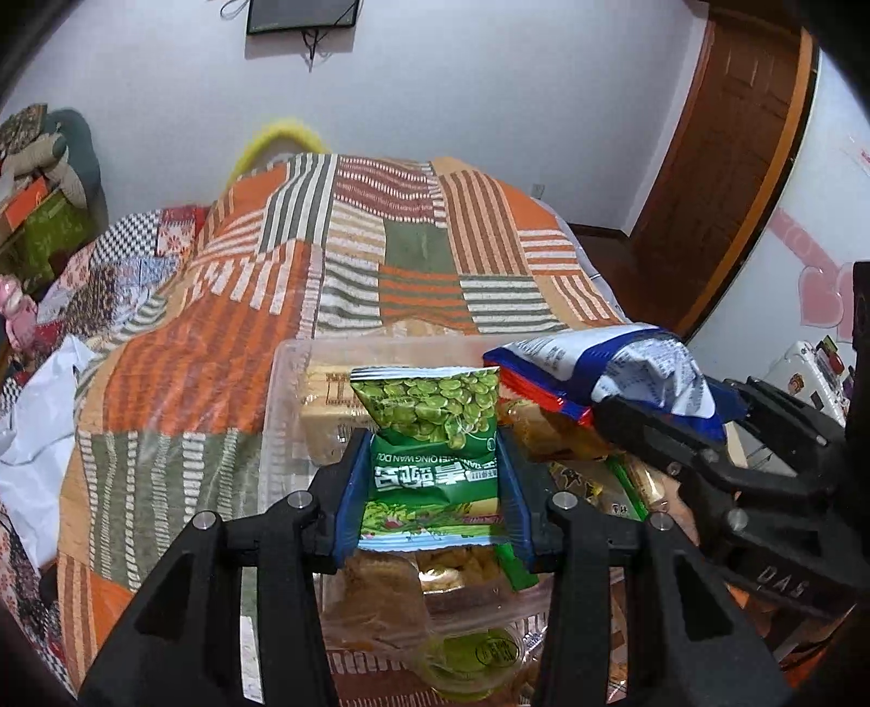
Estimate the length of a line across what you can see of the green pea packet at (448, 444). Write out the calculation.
Real size ≈ 4.0 cm
Endpoints: (370, 451), (495, 441)
Apparent size = √((495 − 370)² + (451 − 441)²) = 125 px
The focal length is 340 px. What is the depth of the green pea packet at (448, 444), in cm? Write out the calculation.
Depth = focal length × real size / apparent size = 340 × 4.0 / 125 = 10.9 cm
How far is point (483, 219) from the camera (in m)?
0.538
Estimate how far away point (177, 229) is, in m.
0.584
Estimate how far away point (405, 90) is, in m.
1.022
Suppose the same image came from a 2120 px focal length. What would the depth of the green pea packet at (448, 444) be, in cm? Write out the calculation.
Depth = focal length × real size / apparent size = 2120 × 4.0 / 125 = 67.8 cm
